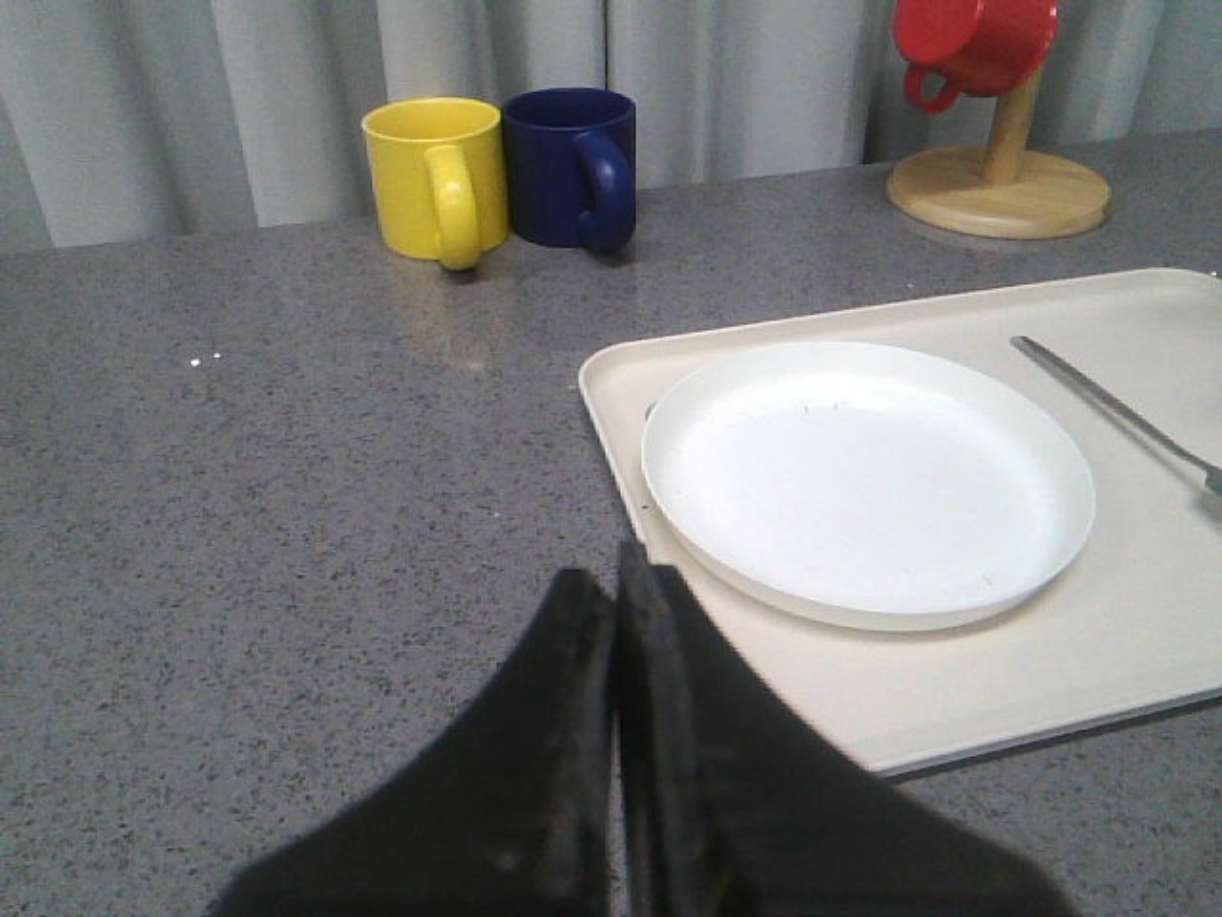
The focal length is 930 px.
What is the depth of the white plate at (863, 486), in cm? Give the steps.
Actual span ≈ 18.0 cm
Edge pixels: (648, 486), (1093, 486)
Span in the image = 1093 − 648 = 445 px
Depth = focal length × actual span / span in the image = 930 × 18.0 / 445 = 37.6 cm
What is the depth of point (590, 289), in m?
0.574
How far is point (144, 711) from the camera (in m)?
0.324
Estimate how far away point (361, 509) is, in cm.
40.9
